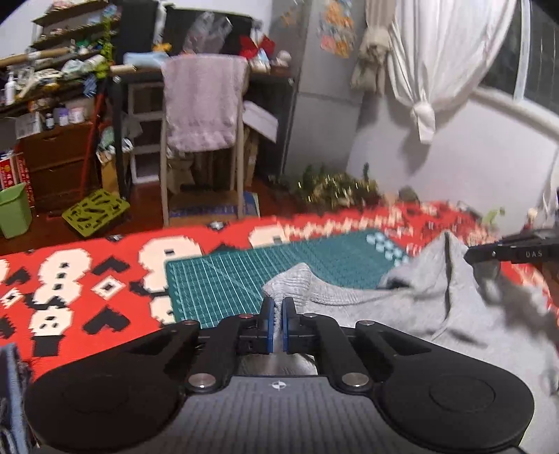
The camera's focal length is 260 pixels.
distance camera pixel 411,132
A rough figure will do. Roughly 132 centimetres.
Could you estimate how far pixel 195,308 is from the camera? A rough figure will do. Pixel 195,308 sits about 21 centimetres away.
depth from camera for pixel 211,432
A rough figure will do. Somewhere near 4 centimetres.
